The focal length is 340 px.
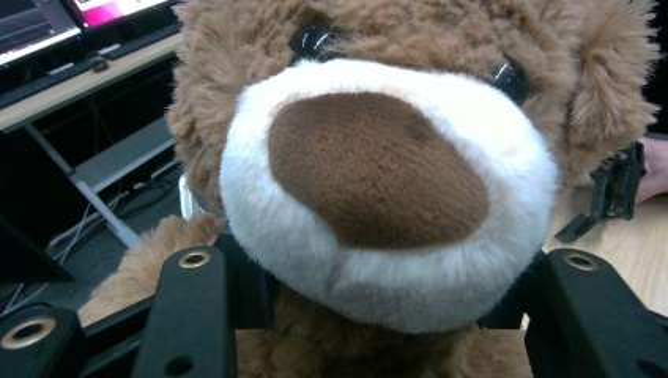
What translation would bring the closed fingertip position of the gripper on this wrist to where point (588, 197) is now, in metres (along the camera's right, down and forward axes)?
(0.303, 0.002, 0.303)

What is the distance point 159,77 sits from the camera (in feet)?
5.615

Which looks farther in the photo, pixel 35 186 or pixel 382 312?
pixel 35 186

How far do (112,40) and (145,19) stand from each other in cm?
17.3

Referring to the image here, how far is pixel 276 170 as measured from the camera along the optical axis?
62 millimetres

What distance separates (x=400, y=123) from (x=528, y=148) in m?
0.024

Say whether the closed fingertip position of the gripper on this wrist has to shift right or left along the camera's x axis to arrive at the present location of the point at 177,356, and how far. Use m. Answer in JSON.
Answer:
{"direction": "left", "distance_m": 0.033}

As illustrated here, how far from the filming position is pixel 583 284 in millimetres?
65

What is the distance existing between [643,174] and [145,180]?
222.8 centimetres

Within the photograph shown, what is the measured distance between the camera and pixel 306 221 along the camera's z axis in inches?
2.43

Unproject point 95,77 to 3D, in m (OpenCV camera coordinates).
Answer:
(-0.830, -0.389, 1.179)

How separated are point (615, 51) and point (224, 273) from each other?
0.096 m

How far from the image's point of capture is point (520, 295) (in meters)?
0.079

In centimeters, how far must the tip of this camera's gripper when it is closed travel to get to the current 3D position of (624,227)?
43.6

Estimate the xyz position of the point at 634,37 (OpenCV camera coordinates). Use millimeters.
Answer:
(64, -33, 73)

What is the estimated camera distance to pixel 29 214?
1653 mm

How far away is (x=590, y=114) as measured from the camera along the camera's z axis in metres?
0.075

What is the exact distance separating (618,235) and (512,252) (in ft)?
1.455

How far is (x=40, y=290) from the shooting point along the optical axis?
5.092 feet

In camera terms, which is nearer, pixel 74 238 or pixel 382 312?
pixel 382 312

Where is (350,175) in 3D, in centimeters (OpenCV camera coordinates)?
(0.3, -0.2, 5.8)

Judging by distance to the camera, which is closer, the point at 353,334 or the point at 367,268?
the point at 367,268

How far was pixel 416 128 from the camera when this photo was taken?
0.198ft

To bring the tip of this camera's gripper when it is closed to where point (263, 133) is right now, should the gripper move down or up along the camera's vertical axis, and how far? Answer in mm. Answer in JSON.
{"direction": "up", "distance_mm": 18}

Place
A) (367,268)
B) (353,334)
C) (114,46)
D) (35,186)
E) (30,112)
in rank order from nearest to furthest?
(367,268), (353,334), (30,112), (114,46), (35,186)

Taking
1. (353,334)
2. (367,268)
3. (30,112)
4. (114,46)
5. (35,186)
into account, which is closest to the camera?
(367,268)

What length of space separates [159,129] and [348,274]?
75.54 inches
